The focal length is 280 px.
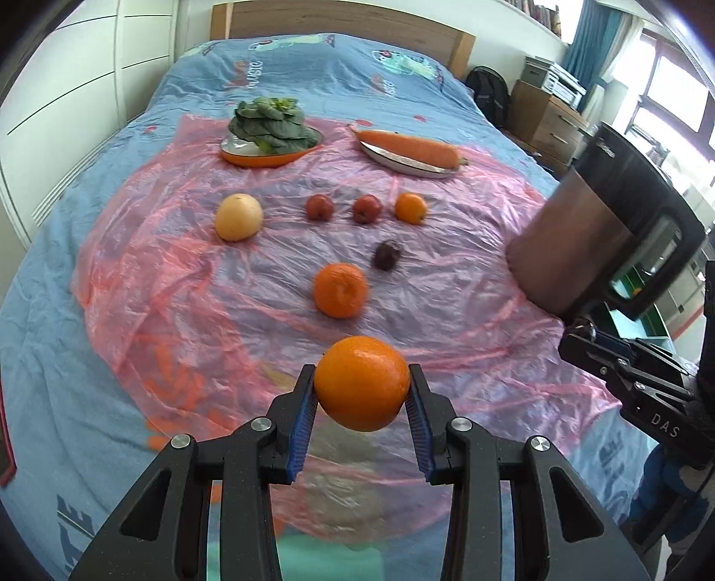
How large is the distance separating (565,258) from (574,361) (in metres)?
0.169

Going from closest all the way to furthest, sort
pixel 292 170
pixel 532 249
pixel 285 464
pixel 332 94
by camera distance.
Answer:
1. pixel 285 464
2. pixel 532 249
3. pixel 292 170
4. pixel 332 94

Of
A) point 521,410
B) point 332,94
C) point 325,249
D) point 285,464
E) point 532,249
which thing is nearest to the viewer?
point 285,464

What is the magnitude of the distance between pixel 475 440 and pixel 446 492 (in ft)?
0.432

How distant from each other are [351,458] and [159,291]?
0.647 ft

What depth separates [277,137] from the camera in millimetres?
342

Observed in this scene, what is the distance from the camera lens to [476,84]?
1.205 m

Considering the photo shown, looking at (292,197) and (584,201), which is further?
(292,197)

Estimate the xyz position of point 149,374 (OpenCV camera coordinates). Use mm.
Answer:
(-154, 54, 153)

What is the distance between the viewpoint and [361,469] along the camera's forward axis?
6.17 inches

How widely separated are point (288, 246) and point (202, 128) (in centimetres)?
36.7

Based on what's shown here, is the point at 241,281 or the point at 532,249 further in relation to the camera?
the point at 532,249

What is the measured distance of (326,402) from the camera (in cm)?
9.8

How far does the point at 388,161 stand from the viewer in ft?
1.280

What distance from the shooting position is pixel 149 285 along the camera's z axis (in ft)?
0.595

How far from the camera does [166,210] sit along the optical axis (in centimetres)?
24.4

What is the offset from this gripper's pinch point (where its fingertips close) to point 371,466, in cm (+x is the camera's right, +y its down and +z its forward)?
(0.9, 7.4, 2.8)

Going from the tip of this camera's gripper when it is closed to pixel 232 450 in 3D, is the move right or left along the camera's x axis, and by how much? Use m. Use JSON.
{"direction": "left", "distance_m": 0.034}

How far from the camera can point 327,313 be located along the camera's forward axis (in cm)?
22.0

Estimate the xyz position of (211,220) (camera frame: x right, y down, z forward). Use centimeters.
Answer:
(-15.9, -8.7, 25.6)

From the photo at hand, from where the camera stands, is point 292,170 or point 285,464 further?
point 292,170

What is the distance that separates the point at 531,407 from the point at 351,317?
18.4 centimetres

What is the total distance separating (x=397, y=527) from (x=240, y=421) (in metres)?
0.128

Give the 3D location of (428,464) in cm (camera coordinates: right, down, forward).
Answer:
(1.9, 4.5, 6.4)

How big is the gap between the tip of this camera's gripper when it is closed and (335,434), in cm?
6.8

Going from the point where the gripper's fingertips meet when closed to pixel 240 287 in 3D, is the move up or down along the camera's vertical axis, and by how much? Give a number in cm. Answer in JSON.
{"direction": "up", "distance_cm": 4.7}

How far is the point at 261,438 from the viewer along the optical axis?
0.221ft
